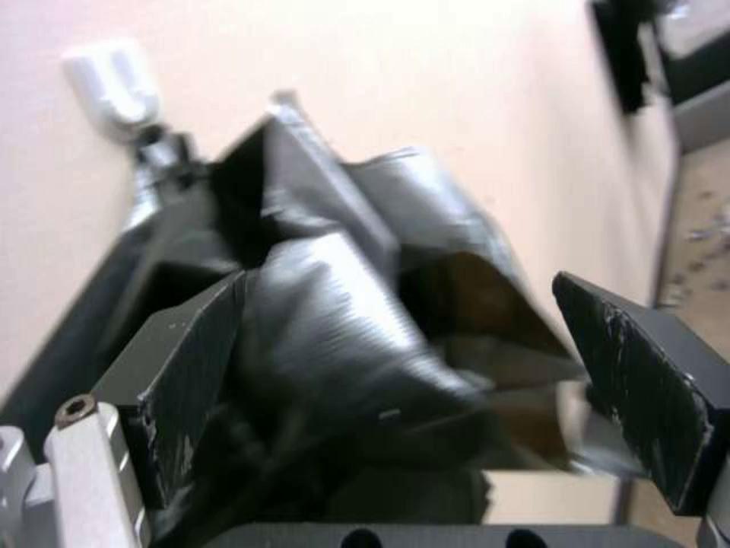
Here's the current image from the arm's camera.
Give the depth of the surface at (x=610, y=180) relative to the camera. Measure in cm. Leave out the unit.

100.6

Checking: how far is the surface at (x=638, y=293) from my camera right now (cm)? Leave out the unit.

105.0

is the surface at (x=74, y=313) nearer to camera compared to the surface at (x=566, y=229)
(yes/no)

Yes.

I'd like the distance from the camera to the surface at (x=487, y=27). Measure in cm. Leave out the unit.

64.1

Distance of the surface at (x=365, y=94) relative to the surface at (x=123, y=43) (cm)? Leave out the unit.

23.0

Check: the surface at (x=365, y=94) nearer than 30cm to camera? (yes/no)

No.

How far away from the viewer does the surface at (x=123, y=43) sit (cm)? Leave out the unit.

25.7

